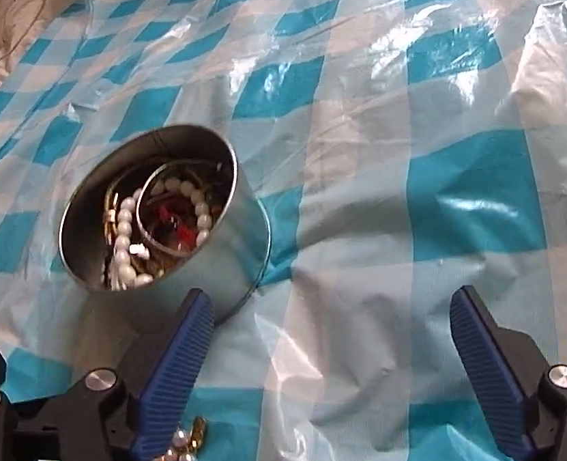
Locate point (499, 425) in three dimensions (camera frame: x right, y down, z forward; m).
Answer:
(0.045, 0.044, 0.075)

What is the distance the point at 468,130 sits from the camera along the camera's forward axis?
173 millimetres

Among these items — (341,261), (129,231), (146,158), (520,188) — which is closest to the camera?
(520,188)

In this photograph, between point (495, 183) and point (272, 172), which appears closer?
point (495, 183)

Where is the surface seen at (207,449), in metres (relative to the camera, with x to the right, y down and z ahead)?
(-0.031, 0.083, 0.143)

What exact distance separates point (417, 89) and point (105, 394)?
203 mm

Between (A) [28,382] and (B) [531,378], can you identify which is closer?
(B) [531,378]

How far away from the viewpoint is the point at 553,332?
12.3 centimetres

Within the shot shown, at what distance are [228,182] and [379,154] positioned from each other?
0.075 m

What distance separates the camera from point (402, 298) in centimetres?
15.4

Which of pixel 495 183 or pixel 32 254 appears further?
pixel 32 254

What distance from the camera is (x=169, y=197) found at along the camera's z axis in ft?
0.707

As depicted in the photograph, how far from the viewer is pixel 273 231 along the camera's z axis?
20.9 cm

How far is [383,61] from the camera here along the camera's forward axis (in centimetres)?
23.8

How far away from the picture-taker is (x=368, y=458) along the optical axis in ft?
0.420

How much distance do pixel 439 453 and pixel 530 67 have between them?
0.588 feet

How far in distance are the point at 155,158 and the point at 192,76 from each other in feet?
0.400

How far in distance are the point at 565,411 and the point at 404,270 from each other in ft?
0.330

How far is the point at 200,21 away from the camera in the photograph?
429 mm

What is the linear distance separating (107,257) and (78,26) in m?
0.492

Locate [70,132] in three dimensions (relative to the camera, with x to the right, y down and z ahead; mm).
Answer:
(-199, -85, 345)

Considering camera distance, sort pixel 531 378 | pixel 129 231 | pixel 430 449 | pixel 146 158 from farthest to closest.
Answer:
pixel 146 158
pixel 129 231
pixel 430 449
pixel 531 378

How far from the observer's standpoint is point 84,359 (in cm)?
19.4
